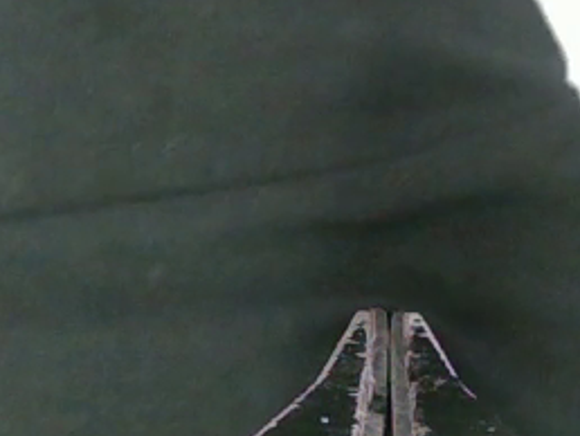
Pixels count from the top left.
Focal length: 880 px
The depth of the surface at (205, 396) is 0.16 metres.
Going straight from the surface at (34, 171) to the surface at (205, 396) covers 0.05 metres.
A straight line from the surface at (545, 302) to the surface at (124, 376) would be 0.07 metres long.
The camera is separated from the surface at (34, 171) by 0.16 metres.
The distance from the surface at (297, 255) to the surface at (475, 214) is 0.03 metres.
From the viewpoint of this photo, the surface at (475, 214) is 0.15 metres away.
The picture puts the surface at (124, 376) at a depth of 0.16 metres.
